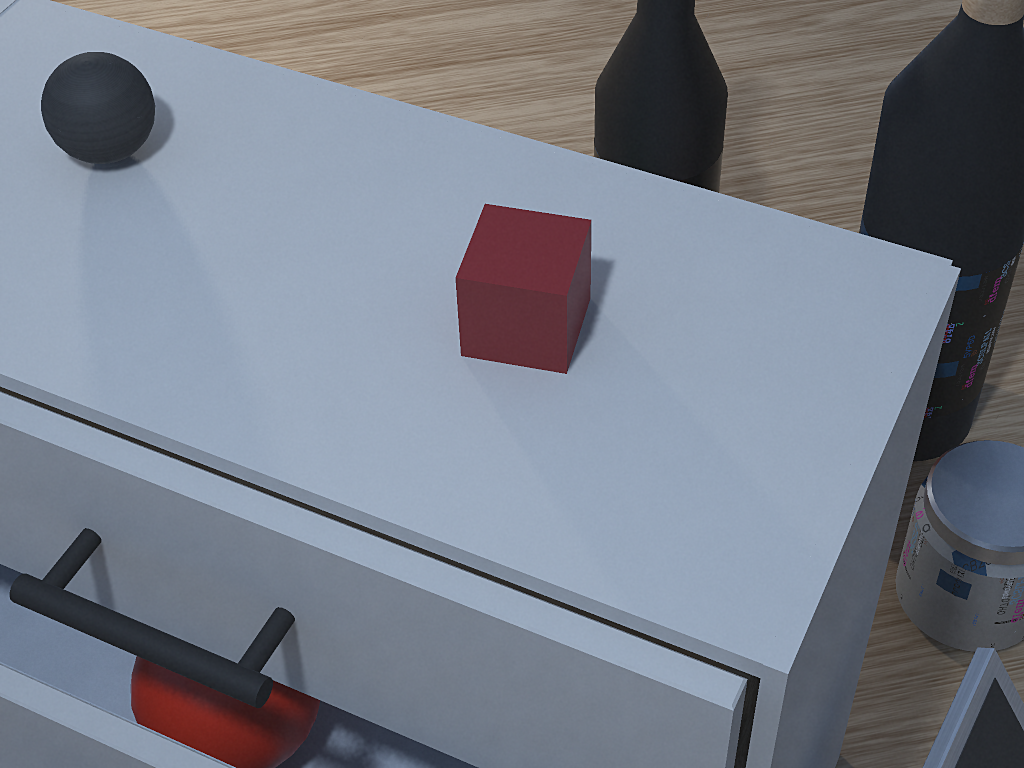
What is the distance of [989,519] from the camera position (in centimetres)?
82.8

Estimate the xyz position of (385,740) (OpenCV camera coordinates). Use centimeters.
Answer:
(-5.6, 15.8, 71.6)

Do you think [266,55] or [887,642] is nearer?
[887,642]

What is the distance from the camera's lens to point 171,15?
4.288 feet

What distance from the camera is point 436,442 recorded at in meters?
0.535

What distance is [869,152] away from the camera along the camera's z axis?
1.171 metres

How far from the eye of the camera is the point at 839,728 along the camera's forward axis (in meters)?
0.772

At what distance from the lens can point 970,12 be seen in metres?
0.781

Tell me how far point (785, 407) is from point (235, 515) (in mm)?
186

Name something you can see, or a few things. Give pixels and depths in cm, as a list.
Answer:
- ball (98, 107): 60.4 cm

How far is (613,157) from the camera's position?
92.9 centimetres

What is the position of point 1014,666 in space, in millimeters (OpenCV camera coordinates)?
(273, 154, 879)

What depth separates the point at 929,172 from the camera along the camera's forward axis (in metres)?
0.818

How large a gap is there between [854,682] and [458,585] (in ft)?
1.066

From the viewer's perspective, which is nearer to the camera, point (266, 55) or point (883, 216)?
point (883, 216)

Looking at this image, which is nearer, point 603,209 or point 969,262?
point 603,209

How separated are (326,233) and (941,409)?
0.471 m

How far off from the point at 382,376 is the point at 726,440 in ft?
0.392
